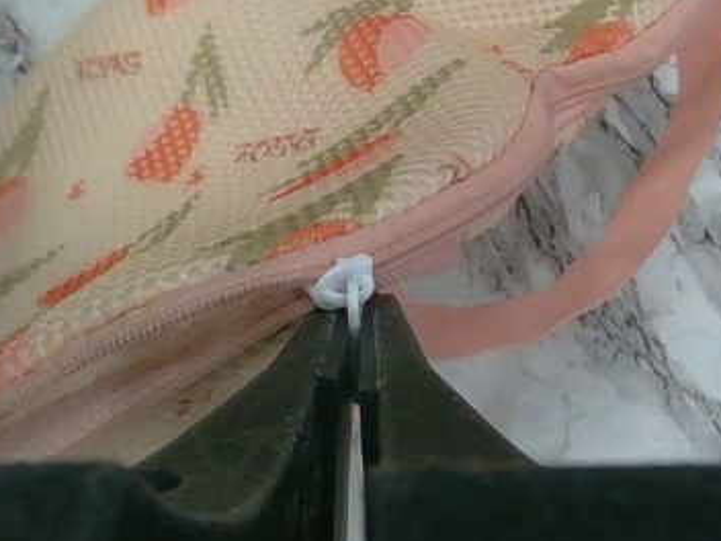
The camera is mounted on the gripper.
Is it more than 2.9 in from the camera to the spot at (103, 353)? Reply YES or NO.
YES
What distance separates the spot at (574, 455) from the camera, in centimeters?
29.2
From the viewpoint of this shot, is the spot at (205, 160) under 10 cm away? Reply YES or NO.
NO
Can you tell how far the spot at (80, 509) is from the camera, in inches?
1.4
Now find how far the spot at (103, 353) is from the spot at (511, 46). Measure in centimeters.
11.2
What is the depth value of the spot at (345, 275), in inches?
5.1
